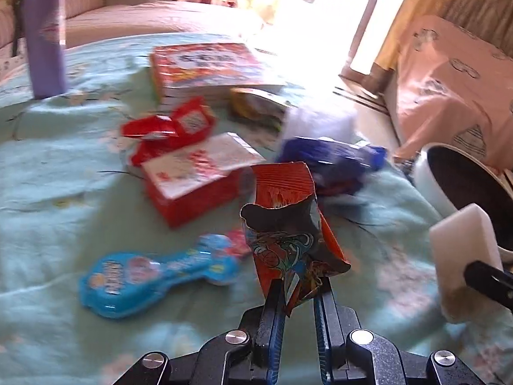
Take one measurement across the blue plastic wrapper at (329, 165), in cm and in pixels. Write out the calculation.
Physical size ≈ 4.2 cm
Edge pixels: (326, 196), (333, 139)
Size in pixels = sqrt((333 - 326)^2 + (196 - 139)^2) = 57 px
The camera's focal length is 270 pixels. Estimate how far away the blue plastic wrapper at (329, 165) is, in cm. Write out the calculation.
Distance from the camera = focal length * physical size / size in pixels = 270 * 4.2 / 57 = 19.9 cm
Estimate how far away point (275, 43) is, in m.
2.26
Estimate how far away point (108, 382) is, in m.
0.10
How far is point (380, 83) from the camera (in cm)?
181.8
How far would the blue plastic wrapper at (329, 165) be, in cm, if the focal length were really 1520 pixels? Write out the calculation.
Distance from the camera = focal length * physical size / size in pixels = 1520 * 4.2 / 57 = 112.0 cm
